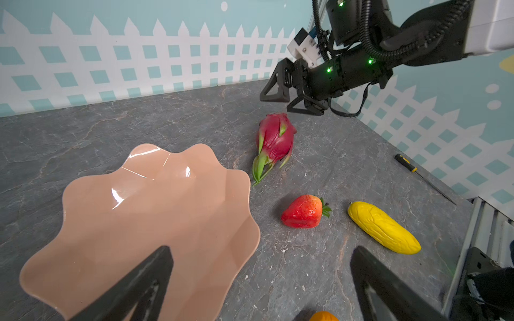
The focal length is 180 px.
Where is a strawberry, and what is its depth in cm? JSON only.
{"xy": [306, 210], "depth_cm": 30.1}
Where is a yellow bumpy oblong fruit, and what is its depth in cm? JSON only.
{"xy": [370, 217], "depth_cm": 33.8}
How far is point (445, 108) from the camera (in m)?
0.518
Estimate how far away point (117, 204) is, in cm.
26.5
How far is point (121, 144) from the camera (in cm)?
37.1
